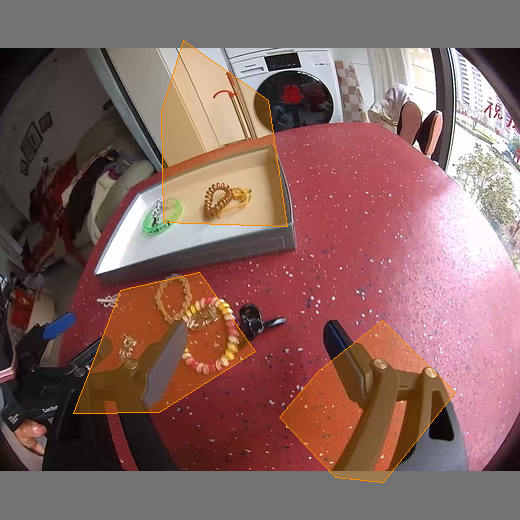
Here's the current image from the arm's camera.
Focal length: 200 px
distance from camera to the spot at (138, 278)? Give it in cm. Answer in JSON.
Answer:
{"answer_cm": 23.8}
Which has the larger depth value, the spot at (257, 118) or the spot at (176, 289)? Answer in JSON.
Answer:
{"answer": "spot at (257, 118)"}
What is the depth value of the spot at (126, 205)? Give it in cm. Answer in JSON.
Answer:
{"answer_cm": 44.2}
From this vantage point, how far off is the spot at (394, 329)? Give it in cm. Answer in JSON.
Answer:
{"answer_cm": 12.8}
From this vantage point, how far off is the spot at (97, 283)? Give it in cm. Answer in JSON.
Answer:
{"answer_cm": 28.2}
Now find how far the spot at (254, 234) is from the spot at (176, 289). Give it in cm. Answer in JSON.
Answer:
{"answer_cm": 10.9}
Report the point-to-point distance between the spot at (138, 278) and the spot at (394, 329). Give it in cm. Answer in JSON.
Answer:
{"answer_cm": 29.4}
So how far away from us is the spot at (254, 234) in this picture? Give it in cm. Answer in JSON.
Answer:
{"answer_cm": 17.8}
